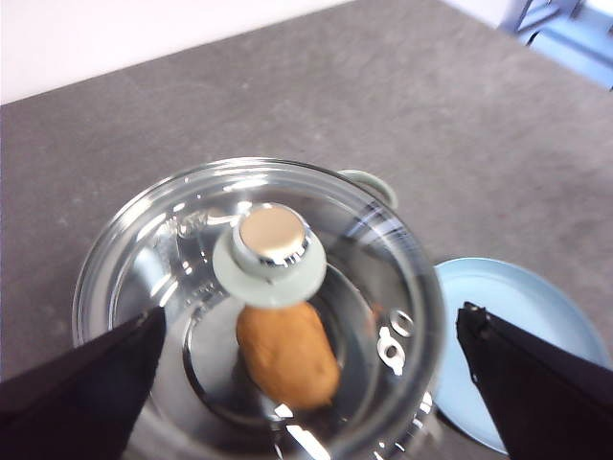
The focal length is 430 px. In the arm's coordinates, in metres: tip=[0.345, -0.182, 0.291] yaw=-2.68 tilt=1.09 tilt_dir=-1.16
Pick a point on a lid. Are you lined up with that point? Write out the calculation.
Lid: pixel (201, 402)
Going straight down, the gripper lands: below the picture
Offset right in the picture ≈ -0.068 m
Offset up in the picture ≈ 0.062 m
Picture right, in the arm's axes = (cos(yaw), sin(yaw)) = (cos(-2.68), sin(-2.68)) = (-0.895, -0.445)
Picture up, in the arm's axes = (-sin(yaw), cos(yaw)) = (0.445, -0.895)
Move = offset right * picture right + offset up * picture up = -0.068 * (-0.895, -0.445) + 0.062 * (0.445, -0.895) = (0.088, -0.025) m
Target = tip + move = (0.345, -0.182) + (0.088, -0.025) = (0.433, -0.207) m
Distance to move = sqrt(0.088^2 + (-0.025)^2) = 0.091 m
Lined up (within 0.02 m)? 0.091 >= 0.02, so no
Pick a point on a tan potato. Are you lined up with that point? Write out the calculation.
Tan potato: pixel (290, 359)
Going straight down, the gripper lands: below the picture
Offset right in the picture ≈ 0.000 m
Offset up in the picture ≈ 0.066 m
Picture right, in the arm's axes = (cos(yaw), sin(yaw)) = (cos(-2.68), sin(-2.68)) = (-0.895, -0.445)
Picture up, in the arm's axes = (-sin(yaw), cos(yaw)) = (0.445, -0.895)
Move = offset right * picture right + offset up * picture up = 0.000 * (-0.895, -0.445) + 0.066 * (0.445, -0.895) = (0.029, -0.059) m
Target = tip + move = (0.345, -0.182) + (0.029, -0.059) = (0.374, -0.241) m
Distance to move = sqrt(0.029^2 + (-0.059)^2) = 0.066 m
Lined up (within 0.02 m)? 0.066 >= 0.02, so no
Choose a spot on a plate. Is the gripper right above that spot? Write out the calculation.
Plate: pixel (515, 294)
Going straight down, the gripper lands: below the picture
Offset right in the picture ≈ 0.249 m
Offset up in the picture ≈ 0.197 m
Picture right, in the arm's axes = (cos(yaw), sin(yaw)) = (cos(-2.68), sin(-2.68)) = (-0.895, -0.445)
Picture up, in the arm's axes = (-sin(yaw), cos(yaw)) = (0.445, -0.895)
Move = offset right * picture right + offset up * picture up = 0.249 * (-0.895, -0.445) + 0.197 * (0.445, -0.895) = (-0.135, -0.287) m
Target = tip + move = (0.345, -0.182) + (-0.135, -0.287) = (0.210, -0.469) m
Distance to move = sqrt((-0.135)^2 + (-0.287)^2) = 0.317 m
Lined up (within 0.02 m)? 0.317 >= 0.02, so no
